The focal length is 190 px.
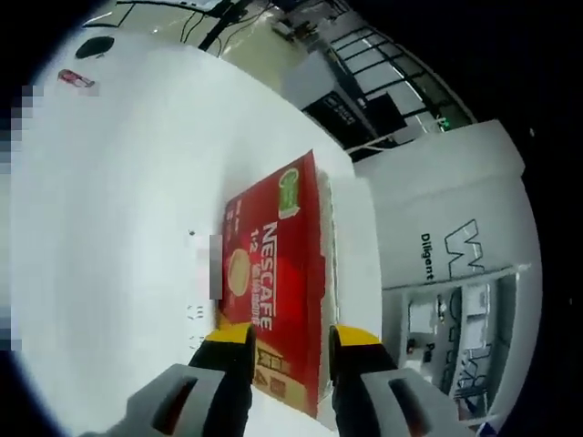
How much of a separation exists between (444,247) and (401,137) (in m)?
1.326

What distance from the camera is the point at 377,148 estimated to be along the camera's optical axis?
202.6 cm

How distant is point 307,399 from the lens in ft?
0.379

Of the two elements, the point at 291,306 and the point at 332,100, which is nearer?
the point at 291,306

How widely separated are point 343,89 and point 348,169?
4.320ft

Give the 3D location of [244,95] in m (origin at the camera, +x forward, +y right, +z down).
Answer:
(0.372, -0.117, -0.342)

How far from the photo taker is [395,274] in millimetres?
2033

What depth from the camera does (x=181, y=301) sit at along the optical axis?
205 millimetres

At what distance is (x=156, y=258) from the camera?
0.632ft

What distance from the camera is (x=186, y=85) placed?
9.87 inches

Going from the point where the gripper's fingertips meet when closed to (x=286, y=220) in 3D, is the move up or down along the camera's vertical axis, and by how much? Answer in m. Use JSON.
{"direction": "up", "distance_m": 0.068}

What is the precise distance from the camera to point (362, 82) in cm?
309.5

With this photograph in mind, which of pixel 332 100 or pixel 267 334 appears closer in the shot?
pixel 267 334

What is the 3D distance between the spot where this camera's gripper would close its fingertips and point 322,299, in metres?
0.016

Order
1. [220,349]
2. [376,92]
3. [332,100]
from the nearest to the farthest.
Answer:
[220,349] → [332,100] → [376,92]

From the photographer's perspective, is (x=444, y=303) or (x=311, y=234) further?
(x=444, y=303)

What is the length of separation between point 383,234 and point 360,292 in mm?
2321

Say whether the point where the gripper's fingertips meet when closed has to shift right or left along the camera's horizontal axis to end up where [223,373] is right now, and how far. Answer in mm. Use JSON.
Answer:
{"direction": "left", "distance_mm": 38}

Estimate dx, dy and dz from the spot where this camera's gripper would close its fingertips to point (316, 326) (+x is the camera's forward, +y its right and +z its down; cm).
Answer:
(0.5, 0.7, 1.4)

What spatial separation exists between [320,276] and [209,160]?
256 mm

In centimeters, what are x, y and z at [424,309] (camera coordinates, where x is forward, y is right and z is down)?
(127.0, 112.8, 63.5)

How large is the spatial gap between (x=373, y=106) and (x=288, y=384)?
367.0 cm

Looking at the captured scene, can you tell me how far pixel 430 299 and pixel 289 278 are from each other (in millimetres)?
1768

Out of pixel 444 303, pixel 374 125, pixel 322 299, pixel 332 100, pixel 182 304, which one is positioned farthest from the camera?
pixel 374 125

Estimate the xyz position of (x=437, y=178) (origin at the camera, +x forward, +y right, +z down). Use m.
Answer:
(1.661, 1.642, -0.630)

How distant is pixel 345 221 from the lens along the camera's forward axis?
0.175 metres

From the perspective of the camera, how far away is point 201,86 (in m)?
0.279
